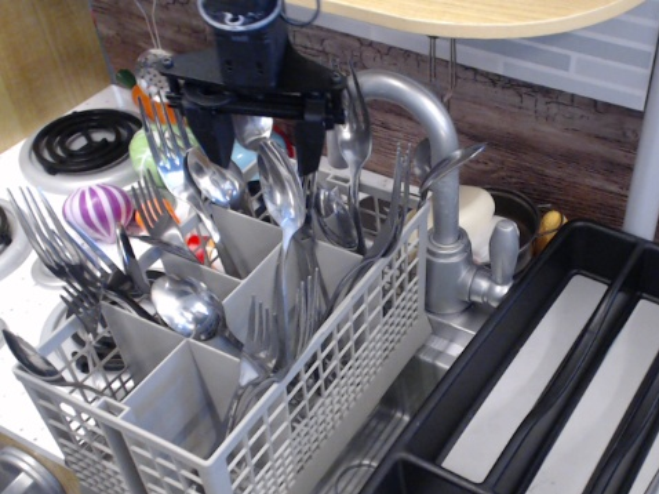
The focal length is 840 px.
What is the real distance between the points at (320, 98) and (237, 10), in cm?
7.0
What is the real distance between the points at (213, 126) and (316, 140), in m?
0.060
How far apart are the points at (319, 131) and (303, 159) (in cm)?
2.7
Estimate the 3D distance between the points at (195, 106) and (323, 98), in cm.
7.0
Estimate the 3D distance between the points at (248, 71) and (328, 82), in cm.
4.3
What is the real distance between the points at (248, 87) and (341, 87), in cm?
4.9
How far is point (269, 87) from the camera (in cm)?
44.8
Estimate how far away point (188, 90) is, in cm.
46.2
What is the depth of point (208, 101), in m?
0.466
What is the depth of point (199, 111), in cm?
46.2
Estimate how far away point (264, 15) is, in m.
0.411
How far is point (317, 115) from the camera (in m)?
0.462
